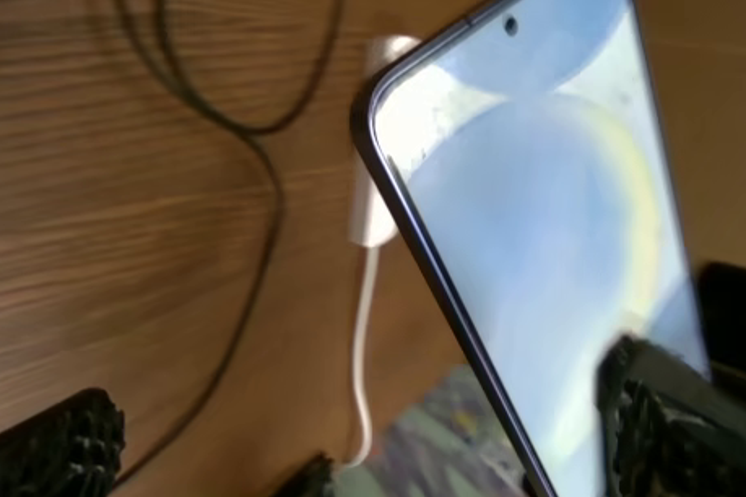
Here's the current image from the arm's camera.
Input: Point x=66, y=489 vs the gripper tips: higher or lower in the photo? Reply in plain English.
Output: In the photo, point x=66, y=489 appears lower than the gripper tips.
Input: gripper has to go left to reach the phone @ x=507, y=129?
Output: No
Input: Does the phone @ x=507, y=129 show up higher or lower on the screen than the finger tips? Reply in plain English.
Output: In the image, the phone @ x=507, y=129 appears higher than the finger tips.
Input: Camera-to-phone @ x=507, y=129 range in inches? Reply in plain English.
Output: The camera is 4 inches from the phone @ x=507, y=129.
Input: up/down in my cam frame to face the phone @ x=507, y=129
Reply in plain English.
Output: Direction: up.
